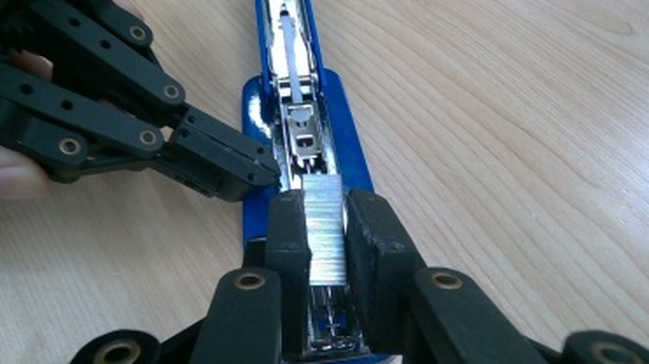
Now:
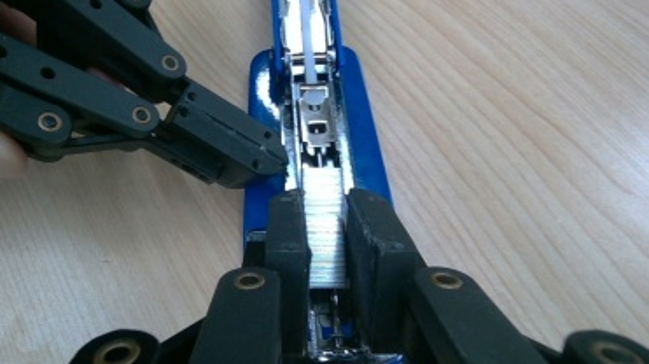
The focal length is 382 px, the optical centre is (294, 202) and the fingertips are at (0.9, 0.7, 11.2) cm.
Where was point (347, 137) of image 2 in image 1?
[332, 149]
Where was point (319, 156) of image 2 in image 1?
[308, 167]
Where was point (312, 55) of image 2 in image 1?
[297, 78]
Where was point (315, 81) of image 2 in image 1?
[301, 100]
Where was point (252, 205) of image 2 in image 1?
[250, 216]
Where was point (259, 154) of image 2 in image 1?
[254, 168]
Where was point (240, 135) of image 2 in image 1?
[236, 152]
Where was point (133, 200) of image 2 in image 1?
[140, 218]
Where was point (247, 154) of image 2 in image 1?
[243, 168]
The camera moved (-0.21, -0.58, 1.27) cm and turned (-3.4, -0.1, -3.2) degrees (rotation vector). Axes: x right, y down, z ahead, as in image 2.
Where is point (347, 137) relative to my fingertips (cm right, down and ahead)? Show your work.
Match in image 1: (332, 149)
Lens distortion: small
With the camera's turn undone = (332, 149) rotated by (3.4, 0.1, 3.2) degrees = (337, 128)
Parallax in x = 337 - 347 = -10 px
Pixels from centre = 337 - 294 = 43 px
Depth = (focal length × move right - pixels from centre × move ahead) / parallax = (382 × (-0.21) - 43 × 1.27) / (-10) = (-80.22 - 54.61) / (-10) = -134.83 / (-10) = 13.5 cm
Right of the camera = (x - centre x) × depth / focal length = (347 - 294) × 13.5 / 382 = 1.9 cm
Down from the camera = (y - centre y) × depth / focal length = (137 - 202) × 13.5 / 382 = -2.3 cm
From the fingertips = (right, down, depth) - fingertips = (1.9, -2.3, 13.5) - (0.9, 0.7, 11.2) = (1.0, -3.0, 2.3) cm
Would closing now pinch that exact spot? no
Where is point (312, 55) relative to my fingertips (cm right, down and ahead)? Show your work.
Match in image 1: (297, 78)
Lens distortion: small
With the camera's turn undone = (297, 78) rotated by (3.4, 0.1, 3.2) degrees = (305, 53)
Parallax in x = 305 - 312 = -7 px, too small to triangulate
Depth ≈ 14.1 cm
Right of the camera = (x - centre x) × depth / focal length = (312 - 294) × 14.1 / 382 = 0.7 cm
Down from the camera = (y - centre y) × depth / focal length = (55 - 202) × 14.1 / 382 = -5.4 cm
From the fingertips = (right, down, depth) - fingertips = (0.7, -5.4, 14.1) - (0.9, 0.7, 11.2) = (-0.2, -6.1, 2.9) cm
Would closing now pinch that exact spot? no
